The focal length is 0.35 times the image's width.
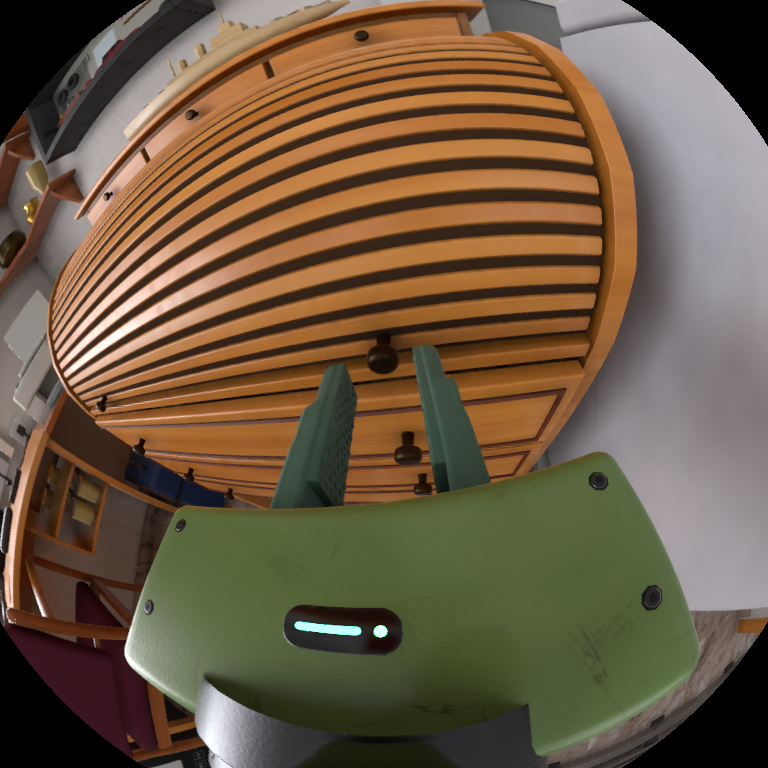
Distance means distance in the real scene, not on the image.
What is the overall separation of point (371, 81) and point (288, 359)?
184 millimetres

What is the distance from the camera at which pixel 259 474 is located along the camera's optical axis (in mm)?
349

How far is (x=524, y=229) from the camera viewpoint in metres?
0.106

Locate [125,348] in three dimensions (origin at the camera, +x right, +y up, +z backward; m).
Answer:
(-0.244, 0.034, -0.173)

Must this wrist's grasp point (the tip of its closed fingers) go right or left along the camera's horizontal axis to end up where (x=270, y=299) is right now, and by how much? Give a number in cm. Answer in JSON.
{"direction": "left", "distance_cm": 6.6}

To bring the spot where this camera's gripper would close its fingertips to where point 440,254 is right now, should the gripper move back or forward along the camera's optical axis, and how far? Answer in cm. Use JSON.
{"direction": "back", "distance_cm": 2.6}

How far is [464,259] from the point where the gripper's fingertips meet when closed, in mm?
68

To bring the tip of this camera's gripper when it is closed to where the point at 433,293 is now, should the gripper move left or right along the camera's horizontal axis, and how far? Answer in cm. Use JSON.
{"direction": "right", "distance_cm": 2.6}

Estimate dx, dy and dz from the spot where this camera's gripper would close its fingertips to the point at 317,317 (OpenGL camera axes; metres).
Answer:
(-0.038, 0.026, -0.004)

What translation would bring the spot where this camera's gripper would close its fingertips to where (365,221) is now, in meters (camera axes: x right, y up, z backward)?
(-0.009, 0.065, 0.032)

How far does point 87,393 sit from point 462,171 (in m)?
0.527

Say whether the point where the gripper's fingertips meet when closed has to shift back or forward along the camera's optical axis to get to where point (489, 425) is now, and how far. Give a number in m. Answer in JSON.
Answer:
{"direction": "forward", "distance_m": 0.057}

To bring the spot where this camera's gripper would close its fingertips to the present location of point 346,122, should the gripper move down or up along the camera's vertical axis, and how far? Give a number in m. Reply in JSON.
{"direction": "up", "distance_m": 0.119}

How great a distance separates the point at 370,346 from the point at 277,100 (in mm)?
177

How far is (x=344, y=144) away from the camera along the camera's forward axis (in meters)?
0.095

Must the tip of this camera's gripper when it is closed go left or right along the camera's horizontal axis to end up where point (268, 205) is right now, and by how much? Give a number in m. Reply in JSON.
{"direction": "left", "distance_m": 0.061}

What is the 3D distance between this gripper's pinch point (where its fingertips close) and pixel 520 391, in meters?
0.093

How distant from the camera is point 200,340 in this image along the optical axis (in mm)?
163

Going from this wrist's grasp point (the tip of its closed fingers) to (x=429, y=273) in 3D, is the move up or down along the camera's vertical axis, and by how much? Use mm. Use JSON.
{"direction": "up", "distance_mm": 43}

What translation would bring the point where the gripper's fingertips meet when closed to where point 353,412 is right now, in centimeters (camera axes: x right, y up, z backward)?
(-1.4, -2.6, 1.9)
